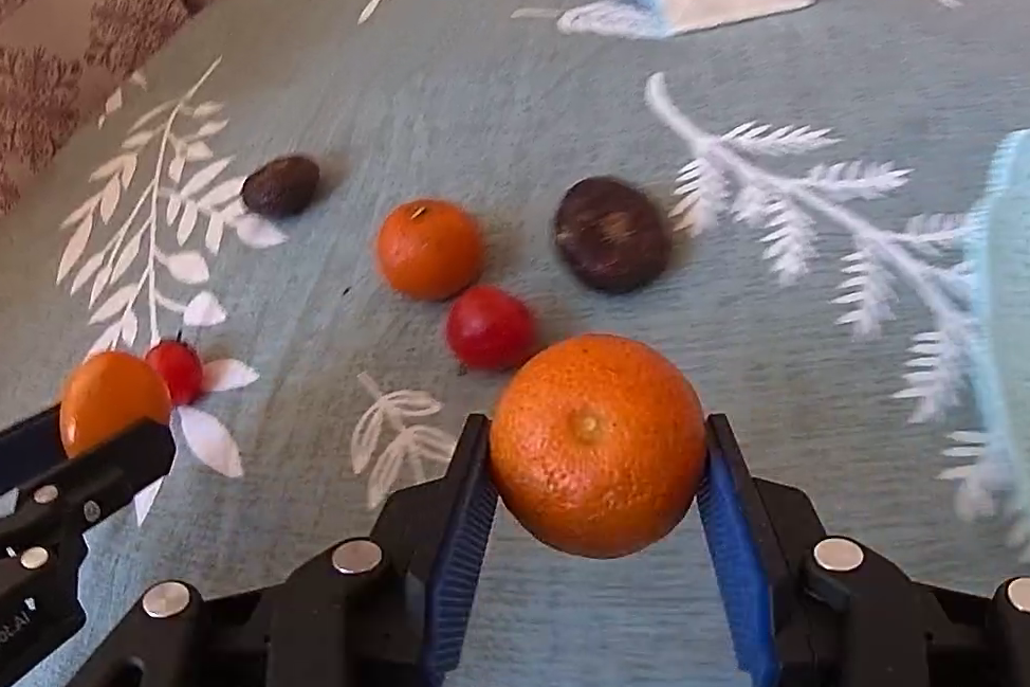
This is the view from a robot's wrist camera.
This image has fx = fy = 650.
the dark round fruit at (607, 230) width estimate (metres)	0.037
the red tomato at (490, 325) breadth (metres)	0.029
